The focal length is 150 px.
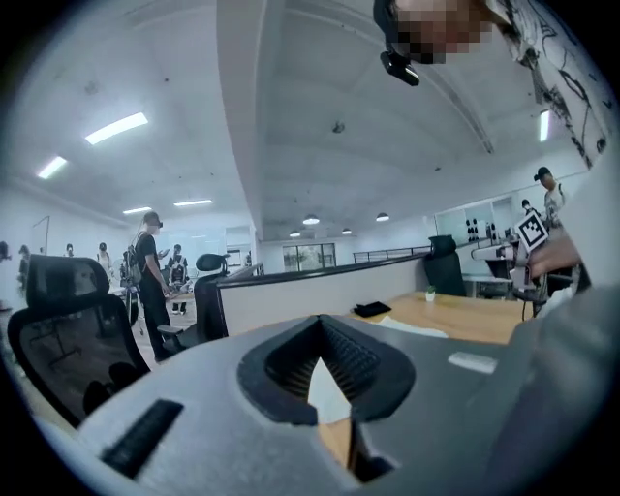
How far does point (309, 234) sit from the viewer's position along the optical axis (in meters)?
7.154

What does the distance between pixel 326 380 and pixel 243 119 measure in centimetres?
156.6

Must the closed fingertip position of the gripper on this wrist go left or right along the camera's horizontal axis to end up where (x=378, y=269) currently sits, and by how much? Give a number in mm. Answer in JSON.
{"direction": "right", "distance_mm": 392}

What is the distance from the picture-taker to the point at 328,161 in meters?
3.643

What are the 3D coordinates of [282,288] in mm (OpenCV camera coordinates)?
(-159, 213, 679)

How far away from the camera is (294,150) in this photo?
10.298 feet

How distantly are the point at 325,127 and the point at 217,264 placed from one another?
3.122m

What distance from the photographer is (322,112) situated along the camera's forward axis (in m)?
2.163

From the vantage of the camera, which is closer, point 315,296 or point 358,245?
point 315,296

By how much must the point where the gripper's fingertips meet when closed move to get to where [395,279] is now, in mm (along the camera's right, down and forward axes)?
(549, 192, 817)

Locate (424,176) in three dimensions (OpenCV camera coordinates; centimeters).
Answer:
(382.2, -236.0, 415.2)

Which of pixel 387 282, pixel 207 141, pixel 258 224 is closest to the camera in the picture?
pixel 387 282

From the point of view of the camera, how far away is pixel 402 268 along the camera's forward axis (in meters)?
0.960

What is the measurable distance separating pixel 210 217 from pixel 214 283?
501.8cm

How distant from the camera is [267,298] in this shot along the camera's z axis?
650mm

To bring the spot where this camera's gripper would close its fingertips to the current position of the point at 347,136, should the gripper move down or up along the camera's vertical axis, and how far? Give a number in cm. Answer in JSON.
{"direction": "up", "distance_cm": 245.4}

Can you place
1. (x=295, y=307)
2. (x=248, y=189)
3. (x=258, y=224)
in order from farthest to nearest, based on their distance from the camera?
(x=258, y=224), (x=248, y=189), (x=295, y=307)

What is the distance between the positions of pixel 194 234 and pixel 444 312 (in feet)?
19.586

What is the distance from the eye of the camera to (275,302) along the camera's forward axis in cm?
66.0

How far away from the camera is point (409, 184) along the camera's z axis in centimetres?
471.4

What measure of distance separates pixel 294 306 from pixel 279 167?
3922 millimetres

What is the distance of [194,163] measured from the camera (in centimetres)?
283.3

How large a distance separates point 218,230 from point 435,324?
5.599 meters

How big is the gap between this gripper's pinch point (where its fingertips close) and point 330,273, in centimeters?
67.5

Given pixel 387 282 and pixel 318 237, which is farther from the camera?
pixel 318 237

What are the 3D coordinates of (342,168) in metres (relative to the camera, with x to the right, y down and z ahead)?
(0.787, -2.219, 3.947)

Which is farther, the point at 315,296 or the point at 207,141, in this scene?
the point at 207,141
